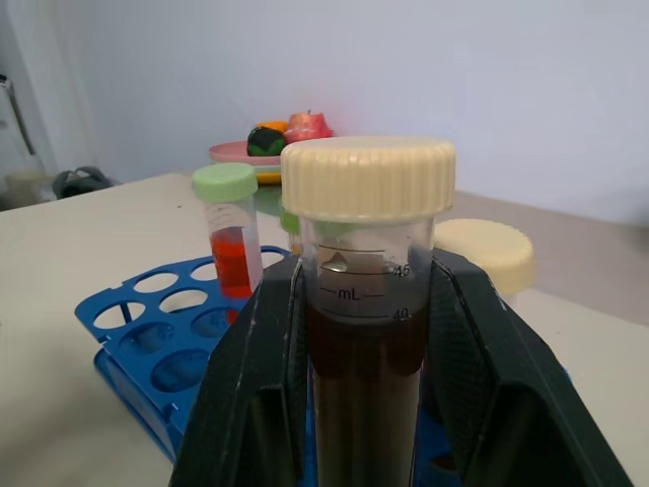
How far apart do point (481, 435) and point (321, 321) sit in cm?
3.4

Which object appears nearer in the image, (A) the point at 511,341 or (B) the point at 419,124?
(A) the point at 511,341

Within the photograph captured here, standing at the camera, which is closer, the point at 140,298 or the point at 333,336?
the point at 333,336

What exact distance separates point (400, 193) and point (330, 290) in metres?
0.023

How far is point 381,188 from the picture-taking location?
0.066 m

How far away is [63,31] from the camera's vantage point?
3.644 feet

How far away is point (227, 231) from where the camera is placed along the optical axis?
0.703ft

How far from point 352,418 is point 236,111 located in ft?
2.530

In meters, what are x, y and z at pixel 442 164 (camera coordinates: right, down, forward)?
(0.021, -0.014, 0.069)

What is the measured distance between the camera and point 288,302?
7.2 centimetres

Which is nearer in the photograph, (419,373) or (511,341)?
(511,341)

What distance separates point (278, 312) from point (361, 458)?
0.141ft

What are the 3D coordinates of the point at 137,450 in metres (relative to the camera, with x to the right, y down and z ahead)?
(-0.088, 0.100, 0.193)

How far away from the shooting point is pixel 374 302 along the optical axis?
2.94 inches

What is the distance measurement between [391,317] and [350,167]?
0.097 ft

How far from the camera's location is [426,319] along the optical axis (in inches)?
3.31

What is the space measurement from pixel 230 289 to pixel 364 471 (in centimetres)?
15.6

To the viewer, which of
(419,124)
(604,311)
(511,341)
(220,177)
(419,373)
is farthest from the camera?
(419,124)

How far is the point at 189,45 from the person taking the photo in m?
0.794

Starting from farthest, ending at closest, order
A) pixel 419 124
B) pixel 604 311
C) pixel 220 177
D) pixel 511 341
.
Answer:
1. pixel 419 124
2. pixel 604 311
3. pixel 220 177
4. pixel 511 341

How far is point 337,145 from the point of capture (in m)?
0.074

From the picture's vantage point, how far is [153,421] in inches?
6.85

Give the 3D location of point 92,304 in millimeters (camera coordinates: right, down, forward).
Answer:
(-130, 34, 229)
